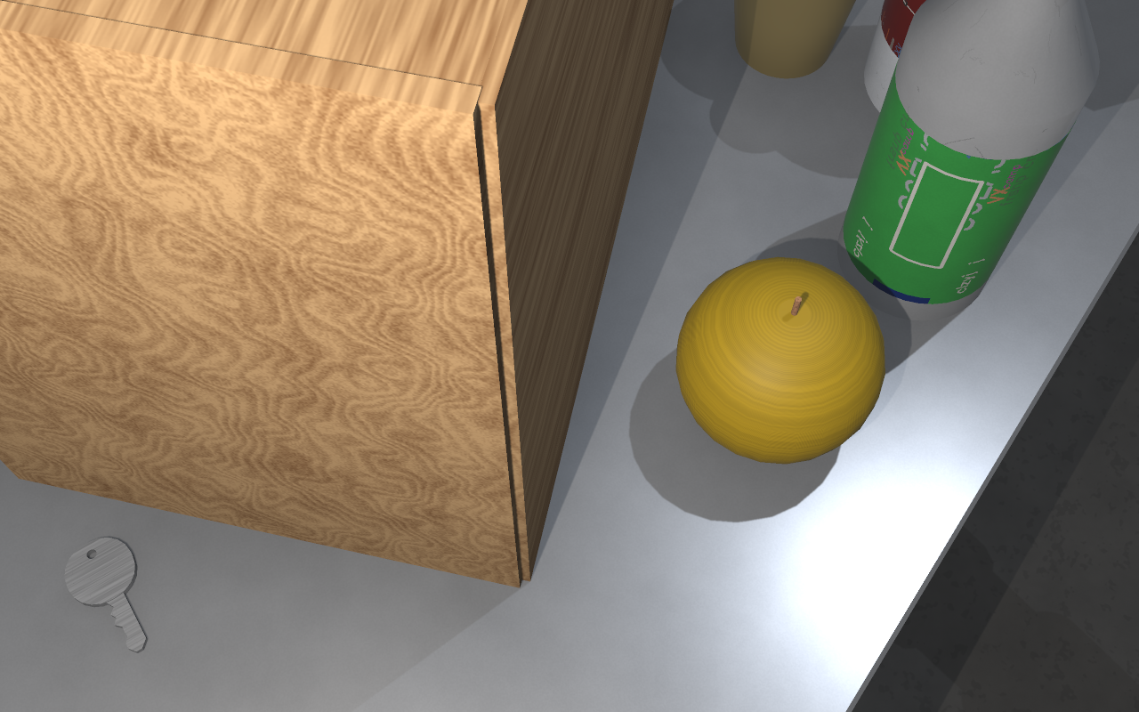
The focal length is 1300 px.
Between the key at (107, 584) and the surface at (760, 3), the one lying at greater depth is the surface at (760, 3).
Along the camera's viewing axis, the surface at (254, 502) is 50.3 cm out.
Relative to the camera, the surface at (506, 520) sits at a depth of 45.8 cm.
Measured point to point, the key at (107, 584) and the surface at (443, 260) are 28.5 cm apart.
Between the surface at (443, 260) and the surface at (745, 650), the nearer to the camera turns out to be the surface at (443, 260).
